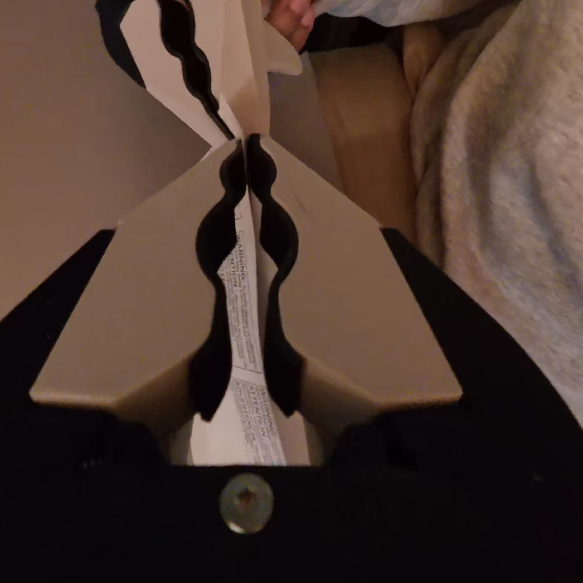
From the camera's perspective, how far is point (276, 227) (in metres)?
0.108

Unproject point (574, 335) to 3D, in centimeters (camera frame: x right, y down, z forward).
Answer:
(17.8, 2.3, 31.4)

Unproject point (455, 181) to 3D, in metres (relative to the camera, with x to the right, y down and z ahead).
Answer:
(0.114, -0.080, 0.317)

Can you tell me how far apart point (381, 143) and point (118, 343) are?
336 millimetres

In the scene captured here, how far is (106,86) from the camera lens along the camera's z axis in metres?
0.256

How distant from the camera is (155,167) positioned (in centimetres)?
27.0

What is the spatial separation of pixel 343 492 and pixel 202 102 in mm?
134

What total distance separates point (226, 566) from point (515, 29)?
0.337 m

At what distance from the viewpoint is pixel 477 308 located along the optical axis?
0.279 feet

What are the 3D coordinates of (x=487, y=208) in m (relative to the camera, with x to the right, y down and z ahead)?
(0.130, -0.058, 0.306)

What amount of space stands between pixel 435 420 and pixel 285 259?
0.047m

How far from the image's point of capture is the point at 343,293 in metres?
0.085

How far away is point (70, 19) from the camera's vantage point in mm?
247

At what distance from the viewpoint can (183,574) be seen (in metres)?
0.051

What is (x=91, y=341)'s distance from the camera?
74 mm

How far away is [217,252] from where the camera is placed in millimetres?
101
